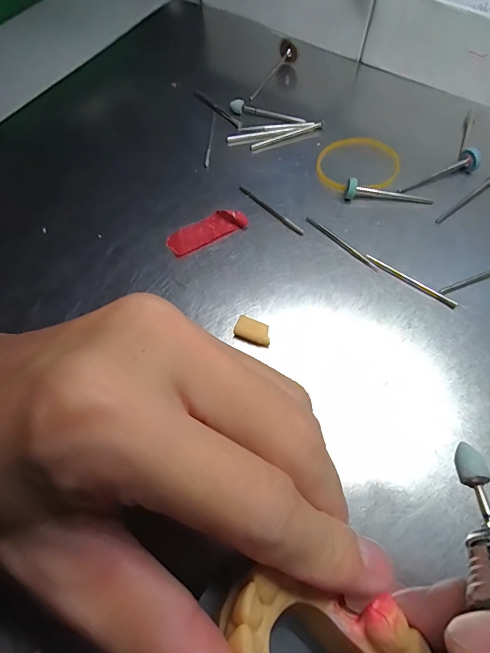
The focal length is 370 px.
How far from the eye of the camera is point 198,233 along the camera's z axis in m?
0.18

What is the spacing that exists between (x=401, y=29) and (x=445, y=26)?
0.083ft

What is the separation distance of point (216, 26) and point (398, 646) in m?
0.37

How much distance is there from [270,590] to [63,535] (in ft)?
0.16

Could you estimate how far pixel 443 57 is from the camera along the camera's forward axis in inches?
8.64

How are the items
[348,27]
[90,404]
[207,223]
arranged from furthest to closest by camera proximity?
[348,27] → [207,223] → [90,404]

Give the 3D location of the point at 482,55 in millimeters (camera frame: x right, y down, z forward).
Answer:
(131, -149, 206)

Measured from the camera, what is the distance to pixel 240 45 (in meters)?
0.30

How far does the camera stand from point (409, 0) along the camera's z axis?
209 mm

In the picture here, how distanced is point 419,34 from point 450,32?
18mm

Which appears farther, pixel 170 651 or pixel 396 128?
pixel 396 128

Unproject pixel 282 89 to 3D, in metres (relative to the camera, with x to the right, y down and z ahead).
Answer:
(0.025, -0.160, 0.252)

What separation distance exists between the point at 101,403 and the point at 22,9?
14.58 inches

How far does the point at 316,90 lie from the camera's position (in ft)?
0.84

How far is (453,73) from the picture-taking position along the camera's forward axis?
22.2 centimetres

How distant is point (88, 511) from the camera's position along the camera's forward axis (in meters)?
0.08

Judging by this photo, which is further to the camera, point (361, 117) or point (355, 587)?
point (361, 117)

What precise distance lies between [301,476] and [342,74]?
10.49 inches

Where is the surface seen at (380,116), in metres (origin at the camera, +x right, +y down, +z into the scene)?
(0.096, -0.148, 0.263)

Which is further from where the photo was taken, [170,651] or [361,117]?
[361,117]

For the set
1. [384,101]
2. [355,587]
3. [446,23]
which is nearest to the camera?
[355,587]

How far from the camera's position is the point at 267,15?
261 mm

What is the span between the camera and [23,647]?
11.4 cm
